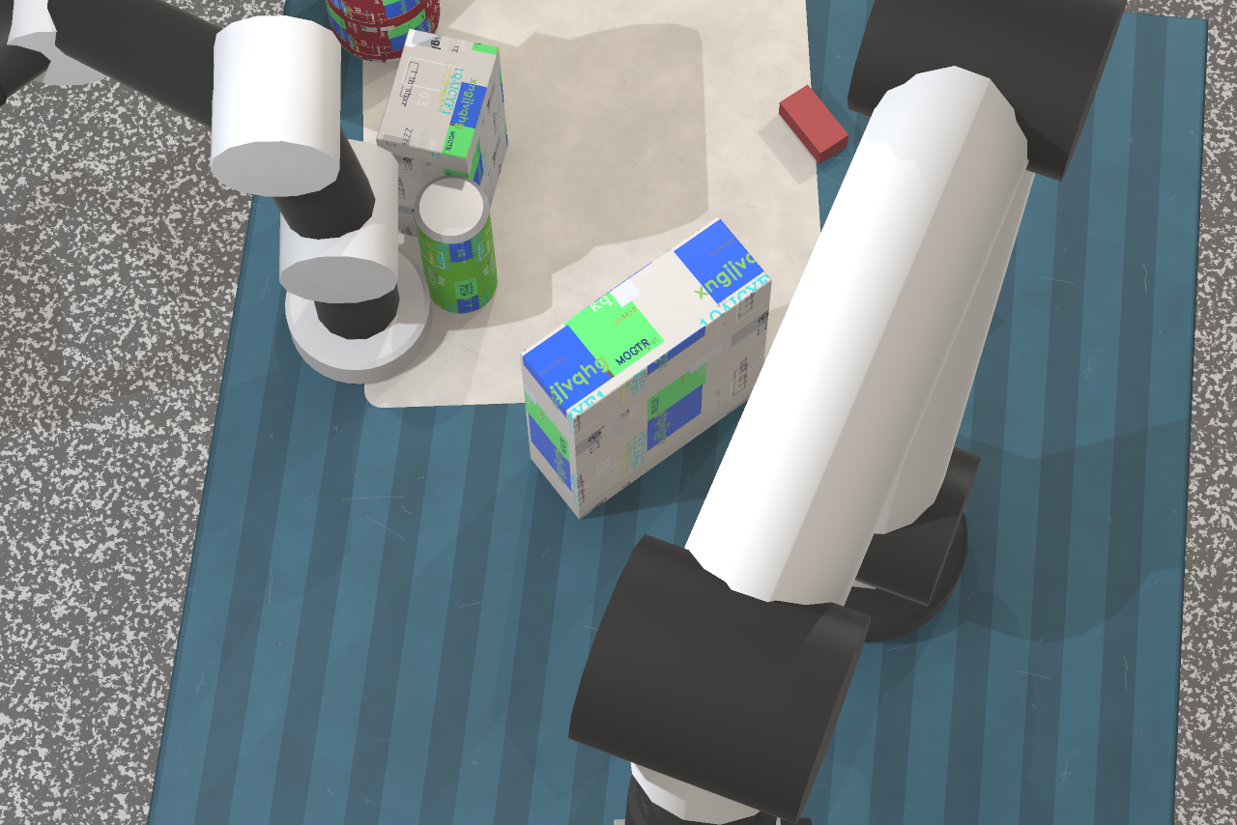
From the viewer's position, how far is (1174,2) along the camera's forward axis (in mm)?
3261

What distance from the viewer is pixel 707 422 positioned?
85.44 inches

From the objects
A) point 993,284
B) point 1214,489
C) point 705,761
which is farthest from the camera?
point 1214,489

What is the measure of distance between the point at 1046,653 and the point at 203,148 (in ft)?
4.578

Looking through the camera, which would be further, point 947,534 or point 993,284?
point 947,534

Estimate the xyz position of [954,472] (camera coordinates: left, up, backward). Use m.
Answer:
(-0.226, -0.041, -2.012)

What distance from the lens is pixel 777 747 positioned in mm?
1421

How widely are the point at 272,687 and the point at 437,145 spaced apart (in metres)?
0.400

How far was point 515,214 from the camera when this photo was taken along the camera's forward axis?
224.6 cm

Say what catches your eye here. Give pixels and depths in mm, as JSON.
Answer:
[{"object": "block", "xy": [813, 124], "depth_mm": 2250}]

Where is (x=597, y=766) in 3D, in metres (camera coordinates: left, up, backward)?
(0.015, -0.248, -2.092)

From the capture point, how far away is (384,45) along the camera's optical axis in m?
2.261

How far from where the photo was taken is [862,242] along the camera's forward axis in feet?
4.922

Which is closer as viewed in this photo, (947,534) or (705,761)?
(705,761)

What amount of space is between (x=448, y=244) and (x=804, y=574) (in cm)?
70.4

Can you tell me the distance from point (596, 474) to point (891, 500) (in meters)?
0.239

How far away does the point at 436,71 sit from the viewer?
6.934 ft

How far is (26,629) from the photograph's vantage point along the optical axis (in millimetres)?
3014
